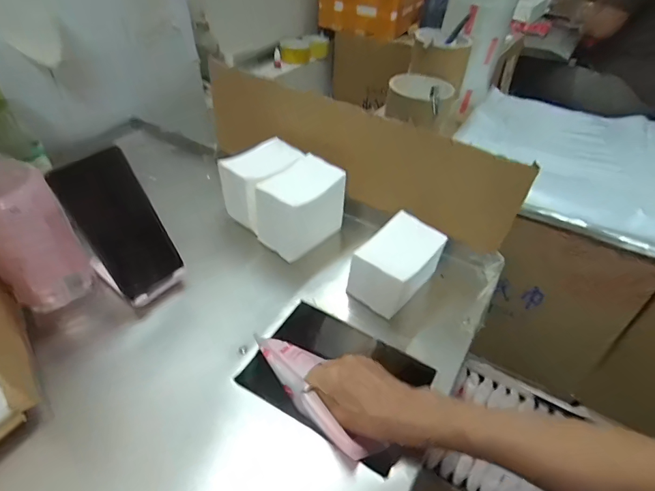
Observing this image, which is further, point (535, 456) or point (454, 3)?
point (454, 3)

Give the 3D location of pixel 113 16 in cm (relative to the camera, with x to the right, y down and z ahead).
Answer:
(-36.1, -38.8, 66.2)

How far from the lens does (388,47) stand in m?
1.11

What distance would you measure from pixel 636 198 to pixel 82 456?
0.81 m

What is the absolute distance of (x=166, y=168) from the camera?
0.68 meters

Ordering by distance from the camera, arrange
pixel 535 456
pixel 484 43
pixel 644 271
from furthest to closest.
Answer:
pixel 484 43 → pixel 644 271 → pixel 535 456

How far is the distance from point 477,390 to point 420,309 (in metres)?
0.13

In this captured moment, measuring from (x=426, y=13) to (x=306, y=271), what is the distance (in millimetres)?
1001

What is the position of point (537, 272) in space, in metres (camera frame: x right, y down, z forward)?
(0.321, 0.041, 0.597)

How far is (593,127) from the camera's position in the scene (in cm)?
72.0

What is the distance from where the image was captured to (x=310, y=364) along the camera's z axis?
16.42 inches

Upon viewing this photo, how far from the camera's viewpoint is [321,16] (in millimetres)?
1192

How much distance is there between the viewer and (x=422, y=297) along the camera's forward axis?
0.53m

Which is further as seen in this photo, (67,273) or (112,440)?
(112,440)

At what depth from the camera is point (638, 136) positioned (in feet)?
2.13

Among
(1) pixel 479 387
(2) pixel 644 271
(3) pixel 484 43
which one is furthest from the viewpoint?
(3) pixel 484 43

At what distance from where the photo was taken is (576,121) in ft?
2.40

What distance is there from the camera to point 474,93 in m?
0.74

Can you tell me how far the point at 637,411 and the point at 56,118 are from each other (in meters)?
1.07

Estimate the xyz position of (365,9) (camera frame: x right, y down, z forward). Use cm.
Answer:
(10.6, -66.2, 110.0)

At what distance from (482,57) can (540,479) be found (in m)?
0.66

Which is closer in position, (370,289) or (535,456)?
(535,456)

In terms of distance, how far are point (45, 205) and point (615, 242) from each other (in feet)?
2.20
